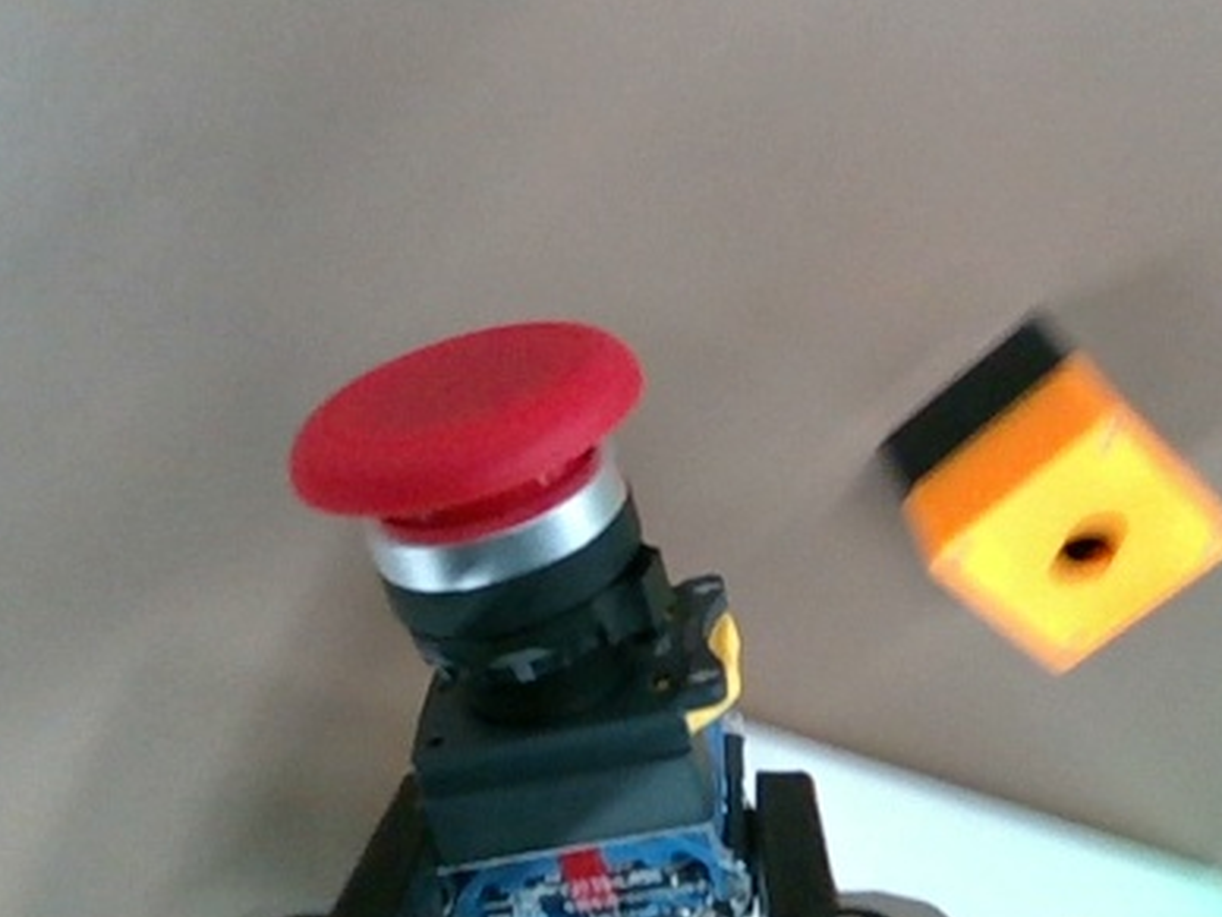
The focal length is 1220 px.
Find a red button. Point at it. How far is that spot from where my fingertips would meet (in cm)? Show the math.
Where the fingertips would meet: at (604, 833), depth ≈ 16.4 cm
Red button: at (477, 430), depth ≈ 13.1 cm
Ahead = object depth - fingertip depth = 13.1 - 16.4 = -3.3 cm
Right of the fingertips ≈ -1.1 cm
Down from the fingertips ≈ -5.5 cm
Total distance = √(ahead² + right² + down²) = √((-3.3)² + (-1.1)² + (-5.5)²) = 6.5 cm
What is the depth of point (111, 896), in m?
0.51
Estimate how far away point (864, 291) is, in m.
0.40
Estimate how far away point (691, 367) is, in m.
0.40
